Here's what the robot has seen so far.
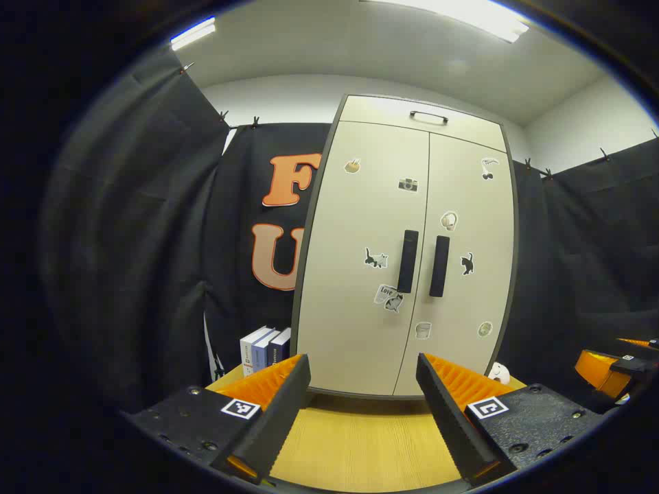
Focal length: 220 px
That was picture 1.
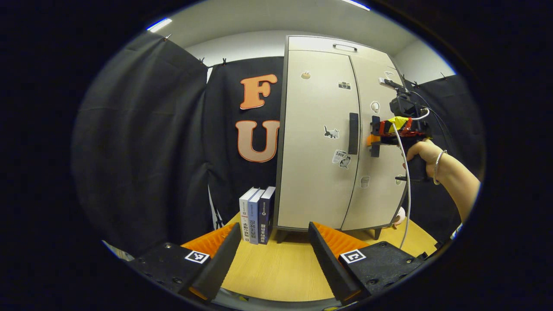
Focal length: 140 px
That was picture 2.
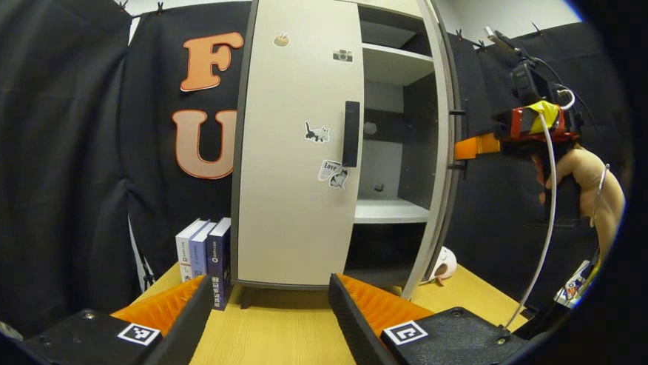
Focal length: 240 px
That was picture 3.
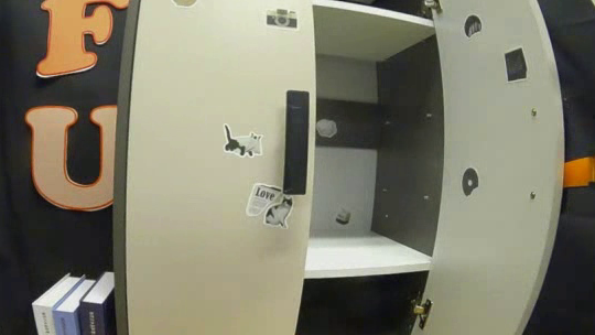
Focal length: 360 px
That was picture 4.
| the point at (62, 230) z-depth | 78 centimetres |
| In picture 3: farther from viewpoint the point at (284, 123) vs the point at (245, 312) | the point at (245, 312) |
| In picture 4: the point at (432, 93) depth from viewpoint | 59 centimetres |
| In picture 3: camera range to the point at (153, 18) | 64 centimetres |
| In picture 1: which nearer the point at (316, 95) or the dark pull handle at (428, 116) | the dark pull handle at (428, 116) |
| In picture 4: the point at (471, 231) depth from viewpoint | 47 centimetres |
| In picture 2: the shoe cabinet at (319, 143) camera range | 42 centimetres |
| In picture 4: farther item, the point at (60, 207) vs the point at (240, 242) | the point at (60, 207) |
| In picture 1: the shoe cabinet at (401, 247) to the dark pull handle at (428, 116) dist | 44 centimetres |
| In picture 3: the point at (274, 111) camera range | 45 centimetres |
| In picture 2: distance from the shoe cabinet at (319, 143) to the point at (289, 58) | 39 centimetres |
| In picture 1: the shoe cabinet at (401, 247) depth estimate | 45 centimetres |
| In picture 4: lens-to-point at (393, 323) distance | 64 centimetres |
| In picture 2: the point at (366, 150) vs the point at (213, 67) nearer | the point at (366, 150) |
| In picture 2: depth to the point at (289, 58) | 40 centimetres |
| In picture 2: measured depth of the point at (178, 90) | 62 centimetres |
